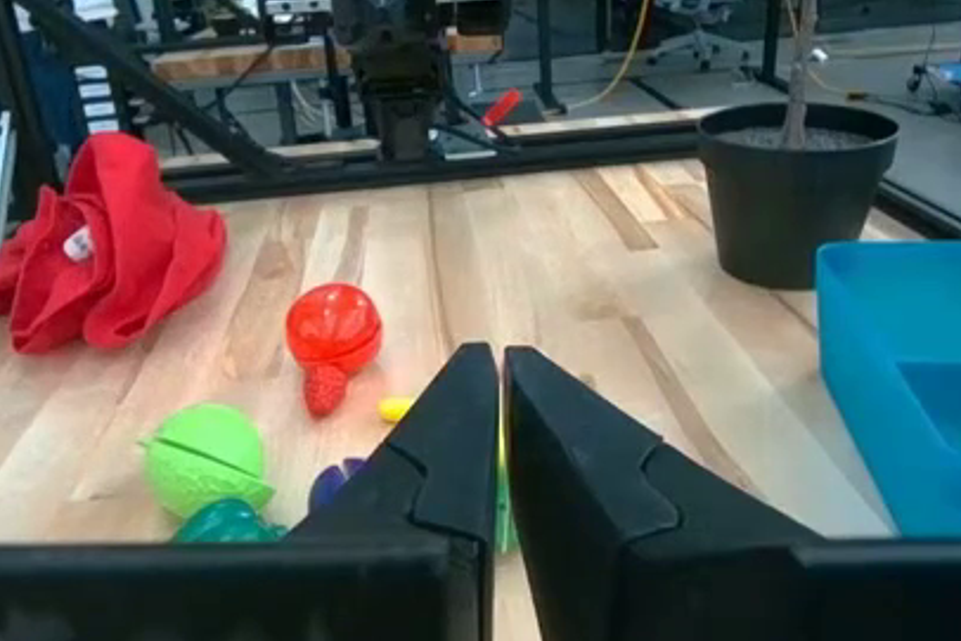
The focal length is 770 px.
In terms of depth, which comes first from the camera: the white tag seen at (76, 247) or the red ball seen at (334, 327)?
The red ball, by the look of it.
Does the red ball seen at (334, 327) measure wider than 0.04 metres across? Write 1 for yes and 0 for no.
1
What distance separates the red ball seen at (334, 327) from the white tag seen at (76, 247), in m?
~0.191 metres
